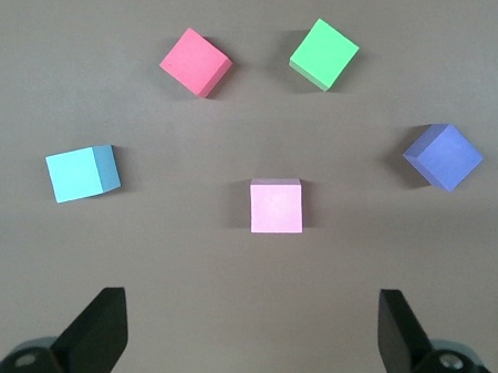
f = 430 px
In a selfie-style mirrored version of this photo, is the purple block at pixel (444, 157) on the left side?
[A] yes
[B] no
A
Assuming the lens faces north, is the purple block at pixel (444, 157) west or east of the pink block at pixel (195, 63)?
[A] west
[B] east
B
If I tell a helper to swap the green block at pixel (321, 58) with the pink block at pixel (195, 63), in which direction would they carry the green block at pixel (321, 58) across the image, left or right?
[A] right
[B] left
B
